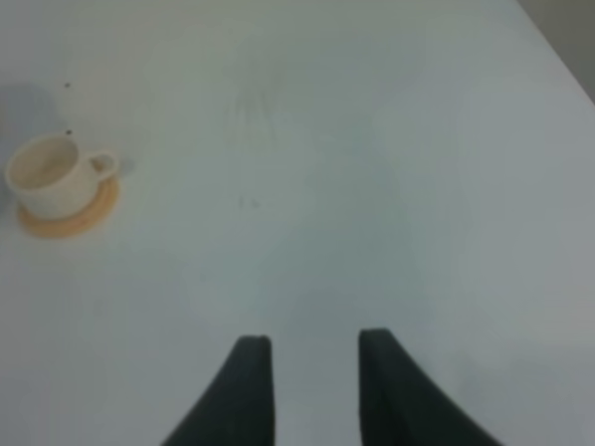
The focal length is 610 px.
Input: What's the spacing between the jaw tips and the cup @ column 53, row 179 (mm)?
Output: 402 millimetres.
